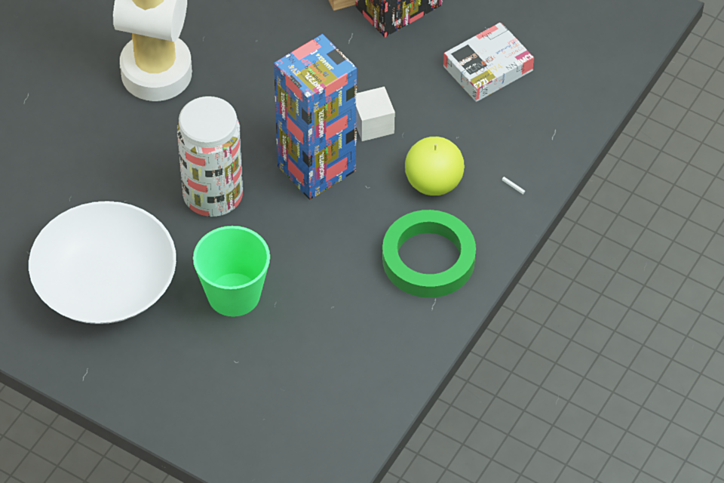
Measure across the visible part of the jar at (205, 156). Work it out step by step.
True size ≈ 7.1 cm
Edges: (179, 158), (239, 154)
Size in the image = √((239 − 179)² + (158 − 154)²) = 60 px
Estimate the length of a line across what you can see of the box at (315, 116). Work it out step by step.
True size ≈ 9.5 cm
Edges: (276, 118), (356, 115)
Size in the image = √((356 − 276)² + (118 − 115)²) = 80 px
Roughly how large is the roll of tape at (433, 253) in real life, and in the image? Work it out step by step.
True size ≈ 10.9 cm
Edges: (382, 253), (474, 253)
Size in the image = 474 − 382 = 92 px
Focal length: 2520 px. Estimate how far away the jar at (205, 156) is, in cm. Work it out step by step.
Distance from the camera = focal length × true size ÷ size in the image = 2520 × 7.1 ÷ 60 = 298.2 cm
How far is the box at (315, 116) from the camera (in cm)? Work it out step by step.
Distance from the camera = focal length × true size ÷ size in the image = 2520 × 9.5 ÷ 80 = 299.2 cm
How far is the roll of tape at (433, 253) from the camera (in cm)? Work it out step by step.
Distance from the camera = focal length × true size ÷ size in the image = 2520 × 10.9 ÷ 92 = 298.6 cm
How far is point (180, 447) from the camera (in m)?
2.841
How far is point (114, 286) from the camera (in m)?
2.961
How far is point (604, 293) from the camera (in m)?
3.970
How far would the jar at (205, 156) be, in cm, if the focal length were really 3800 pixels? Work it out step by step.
Distance from the camera = focal length × true size ÷ size in the image = 3800 × 7.1 ÷ 60 = 449.7 cm
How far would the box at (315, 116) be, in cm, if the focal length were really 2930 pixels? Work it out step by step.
Distance from the camera = focal length × true size ÷ size in the image = 2930 × 9.5 ÷ 80 = 347.9 cm
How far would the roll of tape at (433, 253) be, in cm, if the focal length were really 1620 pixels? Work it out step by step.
Distance from the camera = focal length × true size ÷ size in the image = 1620 × 10.9 ÷ 92 = 191.9 cm
